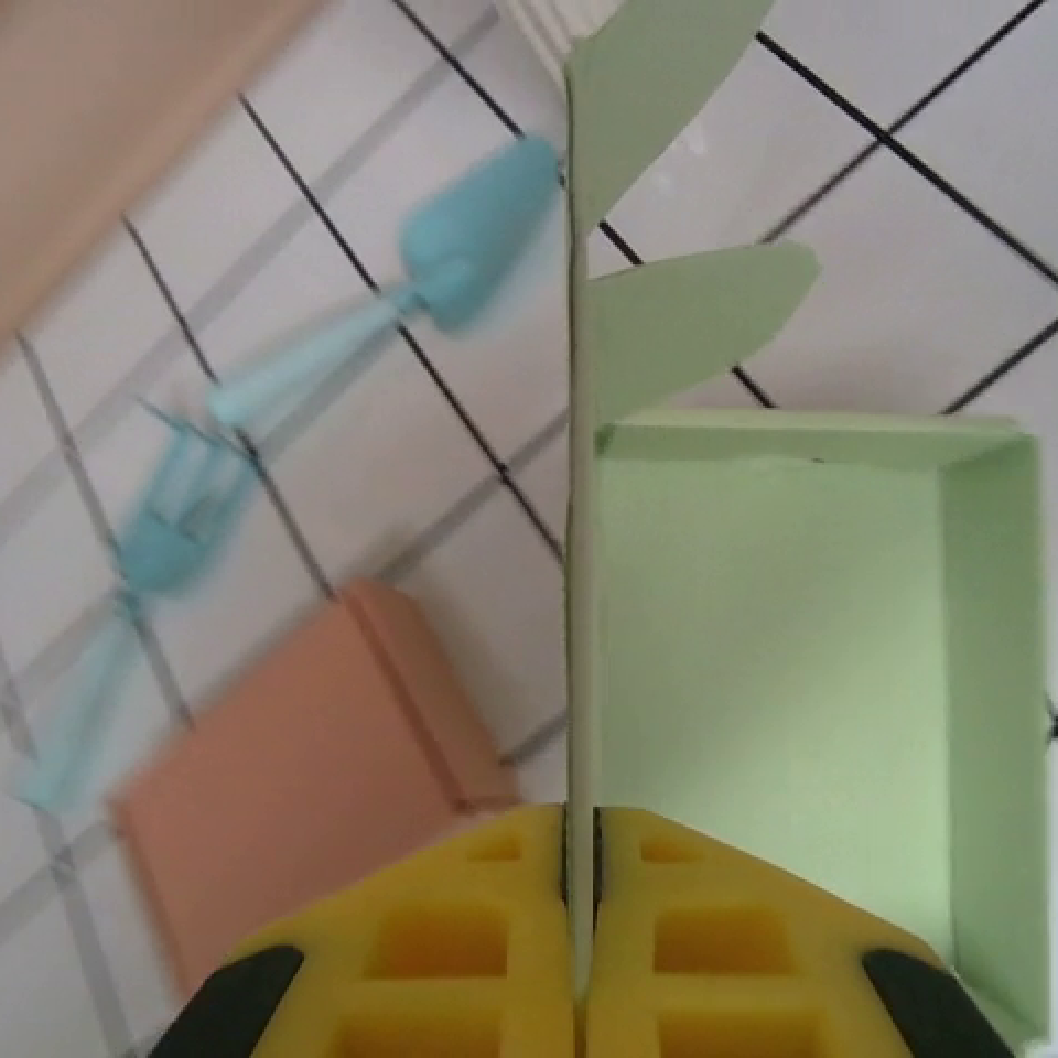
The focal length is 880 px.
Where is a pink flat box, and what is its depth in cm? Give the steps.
Pixel: (289, 772)
Edges: (131, 869), (457, 679)
Span in the image = √((457 - 131)² + (869 - 679)²) = 377 px
Real span ≈ 15.6 cm
Distance = focal length · real span / span in the image = 880 · 15.6 / 377 = 36.4 cm
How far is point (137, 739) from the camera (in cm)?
42.5
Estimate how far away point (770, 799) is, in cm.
22.8
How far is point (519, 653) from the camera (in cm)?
35.1
